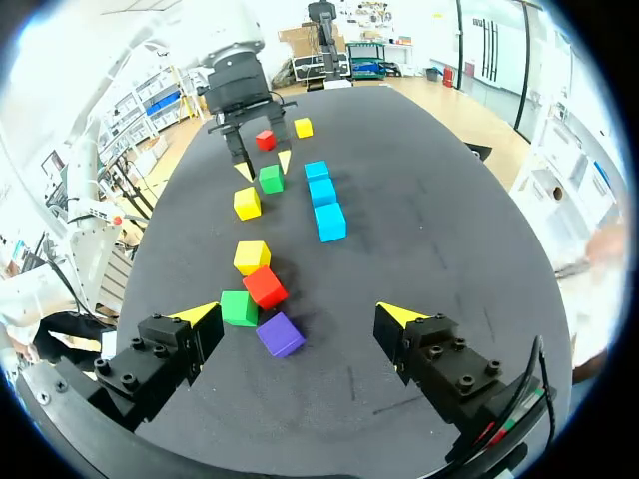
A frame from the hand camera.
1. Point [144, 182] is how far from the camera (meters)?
2.115
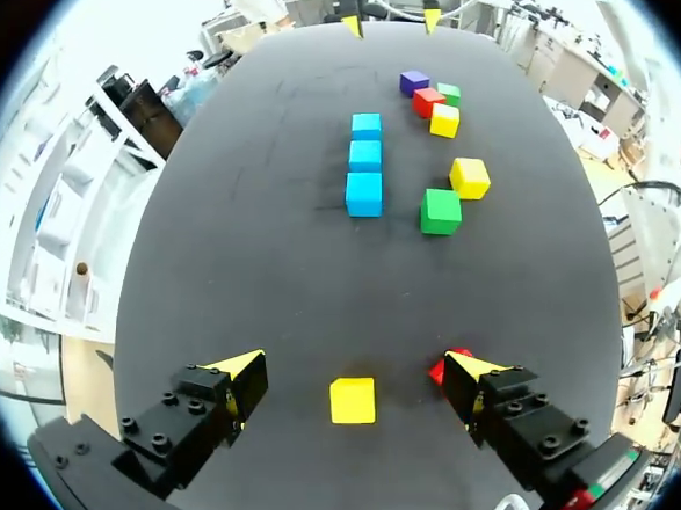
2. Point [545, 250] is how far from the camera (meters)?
0.190
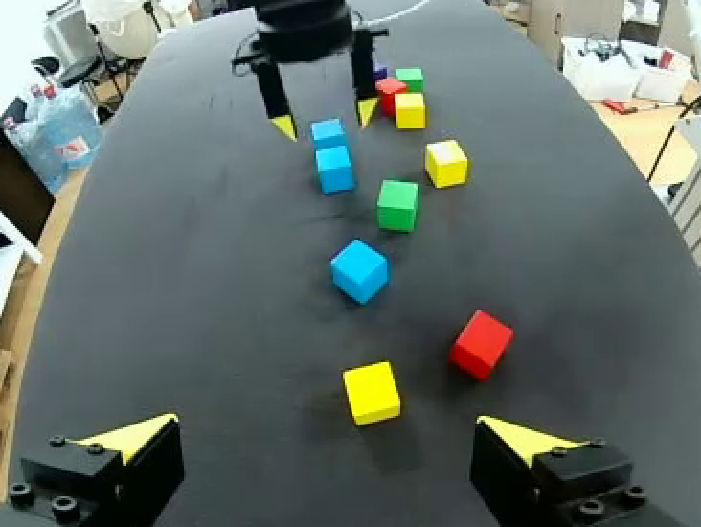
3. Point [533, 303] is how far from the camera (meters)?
0.294
